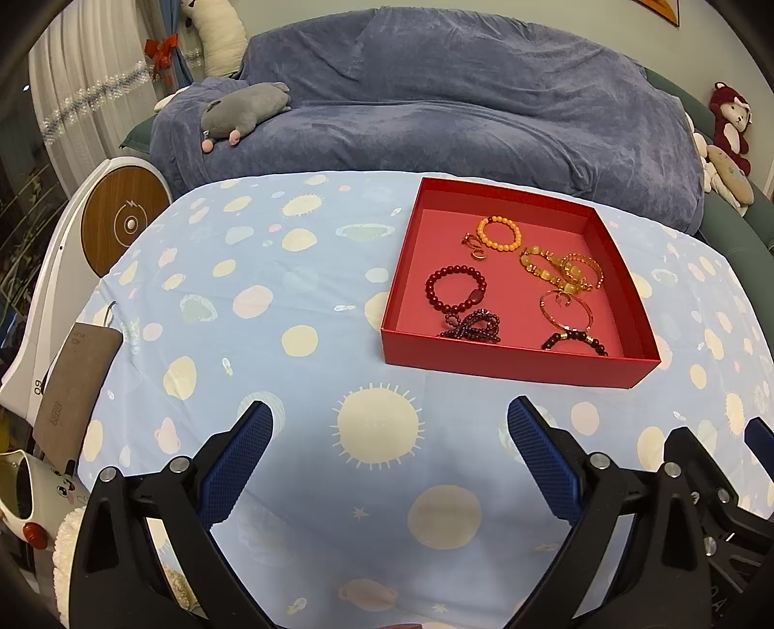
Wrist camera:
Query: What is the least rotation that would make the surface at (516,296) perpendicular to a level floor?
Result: ~89 deg
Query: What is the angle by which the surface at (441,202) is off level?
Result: ~86 deg
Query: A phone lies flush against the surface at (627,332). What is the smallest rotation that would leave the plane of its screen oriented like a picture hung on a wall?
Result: ~2 deg
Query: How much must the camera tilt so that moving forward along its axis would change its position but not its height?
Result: ~51 deg
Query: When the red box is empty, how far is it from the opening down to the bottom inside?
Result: ~46 millimeters
